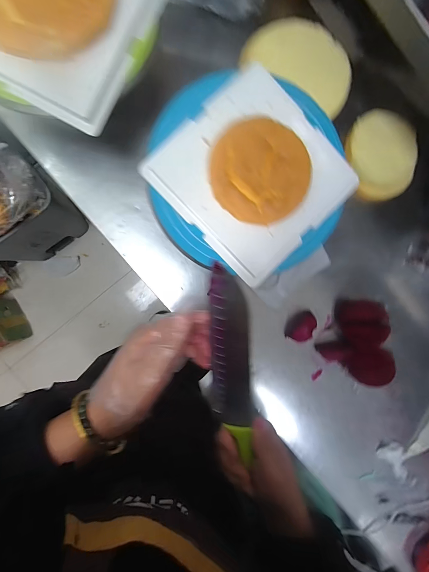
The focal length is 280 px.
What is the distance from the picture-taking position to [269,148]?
1.252 ft

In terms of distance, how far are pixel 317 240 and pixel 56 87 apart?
0.418m

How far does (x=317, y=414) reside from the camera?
0.586 m

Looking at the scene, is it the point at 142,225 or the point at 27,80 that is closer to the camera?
the point at 27,80

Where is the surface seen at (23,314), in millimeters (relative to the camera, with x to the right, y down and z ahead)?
(-849, 128, 1246)

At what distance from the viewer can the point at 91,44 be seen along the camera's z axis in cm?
36.5

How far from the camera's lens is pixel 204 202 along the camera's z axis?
1.285ft

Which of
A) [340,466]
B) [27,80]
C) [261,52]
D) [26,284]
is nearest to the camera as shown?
[27,80]

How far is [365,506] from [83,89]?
0.913 m

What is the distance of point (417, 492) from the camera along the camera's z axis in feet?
1.962

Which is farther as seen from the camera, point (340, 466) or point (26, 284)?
point (26, 284)

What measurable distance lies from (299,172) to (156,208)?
20.7cm

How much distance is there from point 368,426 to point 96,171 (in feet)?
2.471

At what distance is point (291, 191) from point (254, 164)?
63mm

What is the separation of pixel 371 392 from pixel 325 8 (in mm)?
820

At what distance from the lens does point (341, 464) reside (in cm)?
59.7

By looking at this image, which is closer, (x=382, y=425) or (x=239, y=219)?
(x=239, y=219)

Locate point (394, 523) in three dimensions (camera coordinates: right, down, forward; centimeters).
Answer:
(38.5, 50.8, 59.9)

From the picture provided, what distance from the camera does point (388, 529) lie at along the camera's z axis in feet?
1.969

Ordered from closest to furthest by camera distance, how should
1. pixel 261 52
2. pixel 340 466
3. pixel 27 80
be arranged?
pixel 27 80
pixel 261 52
pixel 340 466

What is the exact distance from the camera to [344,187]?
0.424 m

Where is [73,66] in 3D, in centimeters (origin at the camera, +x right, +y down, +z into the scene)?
(-18.3, -28.5, 36.4)

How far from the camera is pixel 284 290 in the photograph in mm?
561
